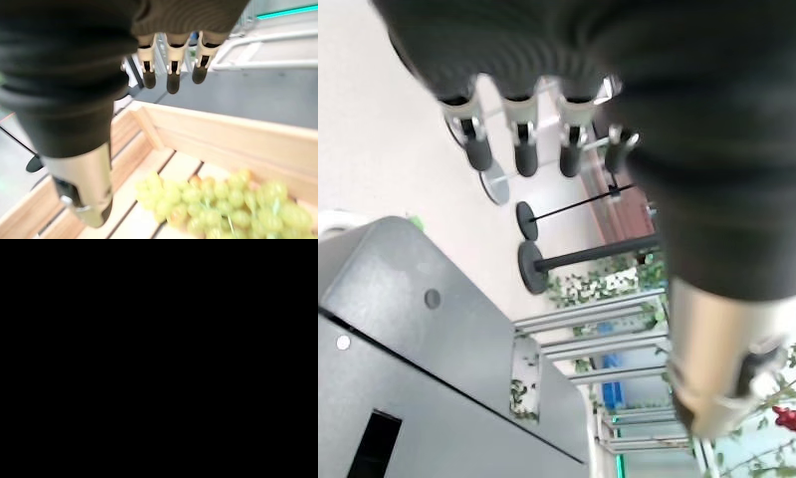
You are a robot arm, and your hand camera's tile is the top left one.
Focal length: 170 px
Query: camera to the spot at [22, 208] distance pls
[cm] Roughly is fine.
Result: 23 centimetres
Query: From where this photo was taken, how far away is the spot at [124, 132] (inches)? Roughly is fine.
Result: 13 inches
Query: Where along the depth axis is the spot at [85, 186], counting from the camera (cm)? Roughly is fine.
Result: 7 centimetres
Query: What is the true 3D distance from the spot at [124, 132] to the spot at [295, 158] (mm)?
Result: 260 millimetres
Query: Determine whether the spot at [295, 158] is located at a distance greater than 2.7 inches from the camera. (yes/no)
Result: Yes
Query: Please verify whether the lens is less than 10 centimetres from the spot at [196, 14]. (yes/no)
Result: Yes
